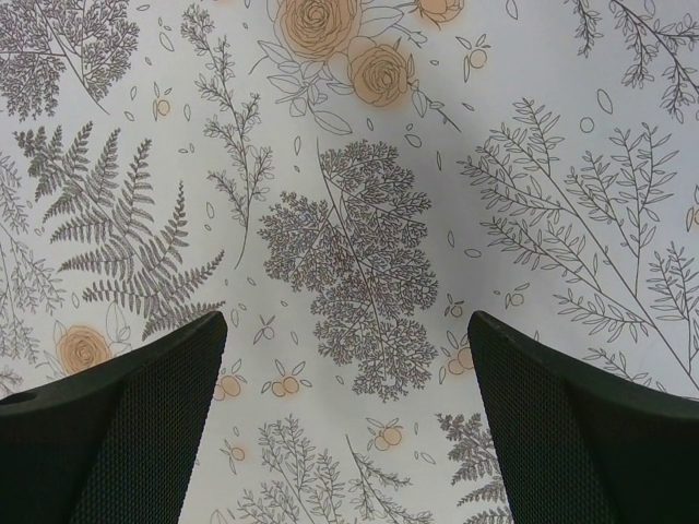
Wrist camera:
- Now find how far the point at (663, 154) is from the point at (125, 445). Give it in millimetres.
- about 217 mm
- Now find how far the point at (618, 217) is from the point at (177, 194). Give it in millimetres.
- about 216 mm
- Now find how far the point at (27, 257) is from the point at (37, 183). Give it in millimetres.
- about 46 mm
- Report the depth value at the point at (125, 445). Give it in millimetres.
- about 84 mm
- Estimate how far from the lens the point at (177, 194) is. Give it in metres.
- about 0.231 m
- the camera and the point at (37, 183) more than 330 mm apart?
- no
